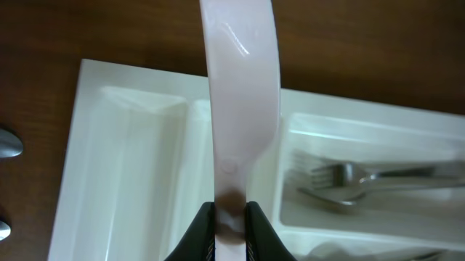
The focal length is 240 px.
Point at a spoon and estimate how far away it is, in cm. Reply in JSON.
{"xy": [11, 148], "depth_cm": 22.8}
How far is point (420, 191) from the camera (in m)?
0.255
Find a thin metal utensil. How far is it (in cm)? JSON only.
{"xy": [343, 182], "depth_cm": 24.2}
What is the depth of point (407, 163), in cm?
25.6
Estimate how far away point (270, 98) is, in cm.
8.1
